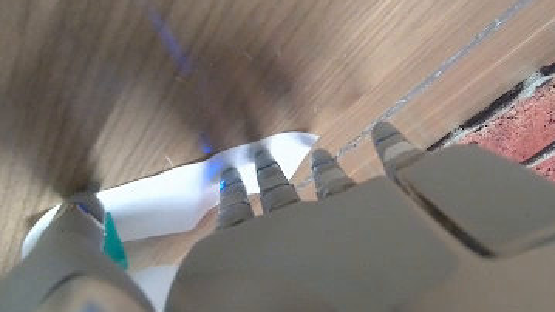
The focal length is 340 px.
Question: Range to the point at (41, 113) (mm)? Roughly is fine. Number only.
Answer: 97

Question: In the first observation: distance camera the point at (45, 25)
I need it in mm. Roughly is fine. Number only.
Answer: 76

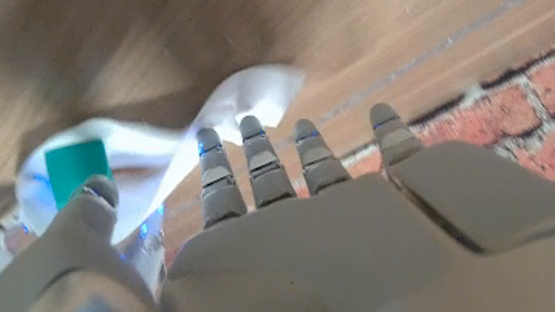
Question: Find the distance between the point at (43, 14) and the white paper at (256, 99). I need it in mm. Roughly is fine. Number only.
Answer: 96

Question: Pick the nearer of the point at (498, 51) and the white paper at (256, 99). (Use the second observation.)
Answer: white paper at (256, 99)

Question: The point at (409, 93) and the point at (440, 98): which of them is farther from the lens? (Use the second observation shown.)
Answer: point at (440, 98)

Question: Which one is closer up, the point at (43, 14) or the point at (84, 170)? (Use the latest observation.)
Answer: point at (43, 14)

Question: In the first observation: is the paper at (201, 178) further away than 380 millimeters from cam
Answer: No.

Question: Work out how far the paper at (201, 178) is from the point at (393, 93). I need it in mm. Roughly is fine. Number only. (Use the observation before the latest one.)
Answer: 145

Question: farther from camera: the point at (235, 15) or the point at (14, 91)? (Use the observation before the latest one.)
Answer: point at (235, 15)

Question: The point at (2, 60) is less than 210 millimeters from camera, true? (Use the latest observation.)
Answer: Yes.

